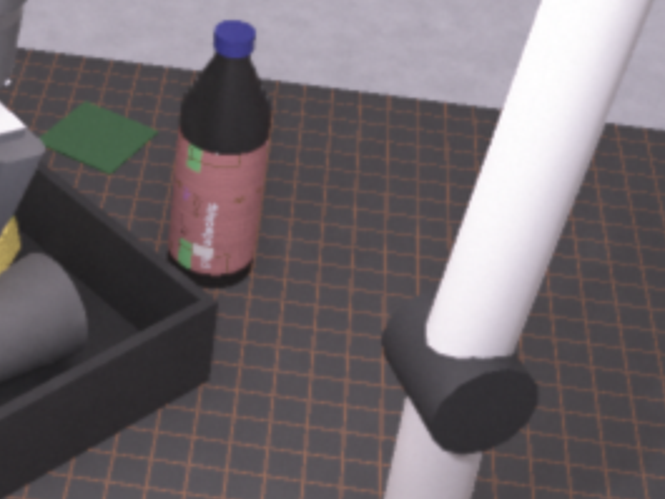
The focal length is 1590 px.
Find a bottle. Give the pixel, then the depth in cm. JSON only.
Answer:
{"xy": [219, 164], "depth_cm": 115.1}

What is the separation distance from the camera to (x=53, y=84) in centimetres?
141.4

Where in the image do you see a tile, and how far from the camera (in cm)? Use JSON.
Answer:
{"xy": [96, 136], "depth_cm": 135.6}

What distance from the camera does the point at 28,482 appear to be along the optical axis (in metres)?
1.048

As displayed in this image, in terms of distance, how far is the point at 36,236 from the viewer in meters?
1.230

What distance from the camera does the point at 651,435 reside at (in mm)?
1170

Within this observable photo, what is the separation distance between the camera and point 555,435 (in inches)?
45.51
